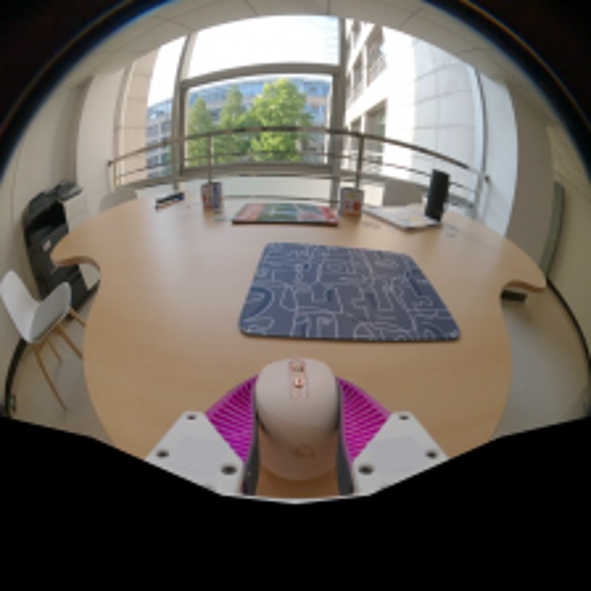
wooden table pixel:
(159,304)
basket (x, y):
can't see any basket
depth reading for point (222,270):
37.4 cm
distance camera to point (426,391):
19.9 cm
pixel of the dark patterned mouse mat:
(349,291)
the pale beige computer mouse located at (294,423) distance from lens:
10.5 cm
